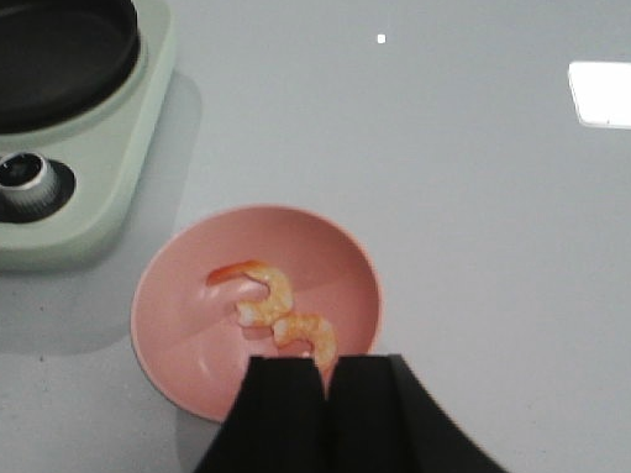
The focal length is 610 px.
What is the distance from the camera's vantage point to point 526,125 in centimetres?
48.4

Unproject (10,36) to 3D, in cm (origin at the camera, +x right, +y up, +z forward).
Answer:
(-23.0, 15.1, 46.2)

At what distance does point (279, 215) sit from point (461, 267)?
0.130 m

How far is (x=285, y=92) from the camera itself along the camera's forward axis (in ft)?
1.668

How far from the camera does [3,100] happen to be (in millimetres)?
415

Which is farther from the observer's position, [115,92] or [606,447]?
[115,92]

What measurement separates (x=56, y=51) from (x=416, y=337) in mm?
330

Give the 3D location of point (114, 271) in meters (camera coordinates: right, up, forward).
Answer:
(-0.135, -0.023, 0.408)

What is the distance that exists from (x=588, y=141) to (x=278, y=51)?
267mm

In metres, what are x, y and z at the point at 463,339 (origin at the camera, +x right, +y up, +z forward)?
(0.092, -0.063, 0.377)

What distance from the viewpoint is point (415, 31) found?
1.816 feet

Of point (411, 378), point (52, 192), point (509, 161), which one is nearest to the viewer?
point (411, 378)

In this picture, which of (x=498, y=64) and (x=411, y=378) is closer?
(x=411, y=378)

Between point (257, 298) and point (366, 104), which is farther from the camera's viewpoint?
point (366, 104)

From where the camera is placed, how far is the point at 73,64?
0.439m

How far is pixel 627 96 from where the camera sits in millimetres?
500

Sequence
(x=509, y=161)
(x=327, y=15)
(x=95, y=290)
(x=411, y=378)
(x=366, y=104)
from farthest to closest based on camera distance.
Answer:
(x=327, y=15) > (x=366, y=104) > (x=509, y=161) > (x=95, y=290) > (x=411, y=378)

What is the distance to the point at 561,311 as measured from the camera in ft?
1.273

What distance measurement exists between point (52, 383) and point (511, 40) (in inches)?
18.07

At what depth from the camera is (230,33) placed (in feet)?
1.812

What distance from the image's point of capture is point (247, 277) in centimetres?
38.4

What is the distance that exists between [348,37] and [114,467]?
0.398m

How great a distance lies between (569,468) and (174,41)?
1.301 ft
